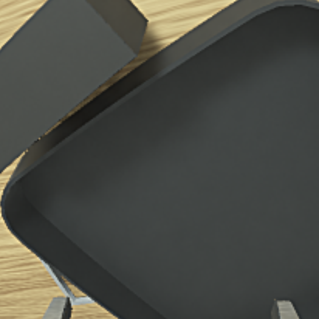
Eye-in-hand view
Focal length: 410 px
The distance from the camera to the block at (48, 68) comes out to 16.4 cm.
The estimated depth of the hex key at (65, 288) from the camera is 32.6 cm.
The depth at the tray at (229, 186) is 26.4 cm.
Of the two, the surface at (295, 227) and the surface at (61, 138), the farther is the surface at (295, 227).
